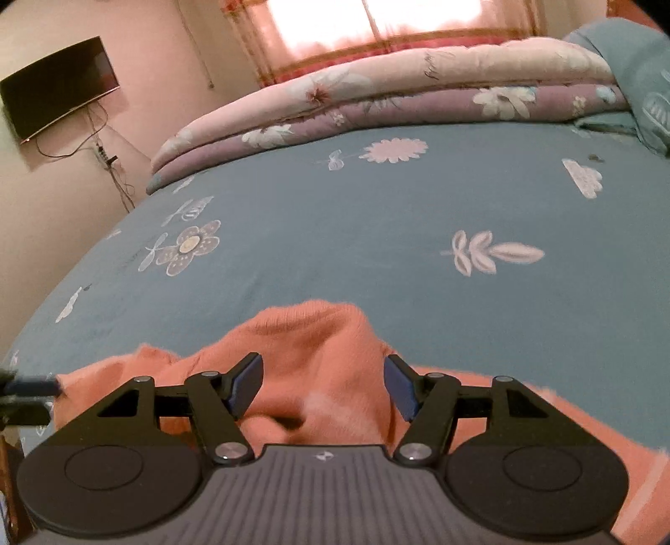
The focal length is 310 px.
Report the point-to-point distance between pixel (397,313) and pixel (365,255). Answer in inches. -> 4.4 inches
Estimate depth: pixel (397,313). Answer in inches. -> 12.2 inches
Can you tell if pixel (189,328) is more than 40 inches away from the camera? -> no
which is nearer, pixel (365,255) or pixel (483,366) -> pixel (483,366)
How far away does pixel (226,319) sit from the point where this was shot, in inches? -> 15.4 inches
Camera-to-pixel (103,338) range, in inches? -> 18.4 inches
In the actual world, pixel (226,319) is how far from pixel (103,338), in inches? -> 11.7 inches
